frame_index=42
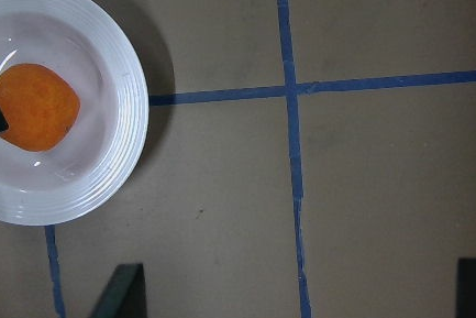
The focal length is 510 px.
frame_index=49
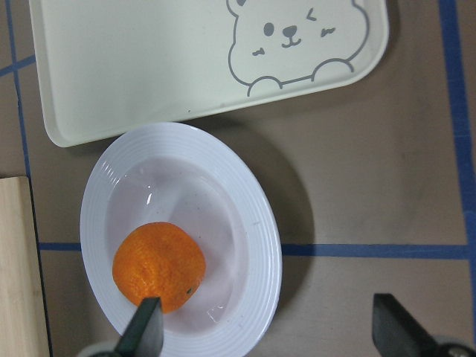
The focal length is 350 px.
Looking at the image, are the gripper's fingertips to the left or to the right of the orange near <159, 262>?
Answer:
right
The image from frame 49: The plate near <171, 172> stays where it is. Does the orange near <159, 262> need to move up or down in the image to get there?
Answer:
up
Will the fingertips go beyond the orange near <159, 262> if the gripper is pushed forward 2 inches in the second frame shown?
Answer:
No
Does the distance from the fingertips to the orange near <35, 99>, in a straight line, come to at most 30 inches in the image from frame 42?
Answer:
Yes
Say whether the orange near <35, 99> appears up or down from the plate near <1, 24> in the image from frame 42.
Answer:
down
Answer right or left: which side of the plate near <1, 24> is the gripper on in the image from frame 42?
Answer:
right
